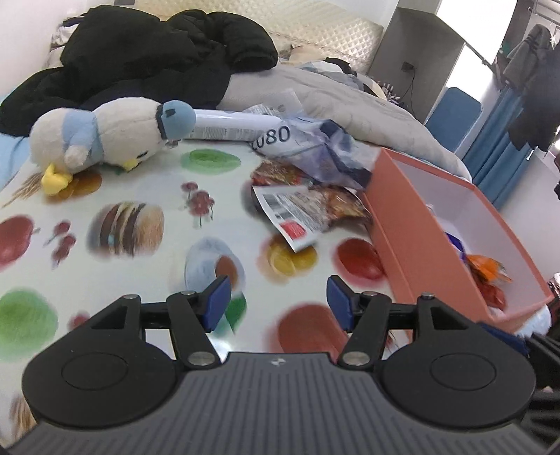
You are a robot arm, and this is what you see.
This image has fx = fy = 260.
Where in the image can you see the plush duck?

x=109, y=134

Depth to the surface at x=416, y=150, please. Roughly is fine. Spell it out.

seventy-eight centimetres

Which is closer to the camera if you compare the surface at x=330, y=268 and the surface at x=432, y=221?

the surface at x=432, y=221

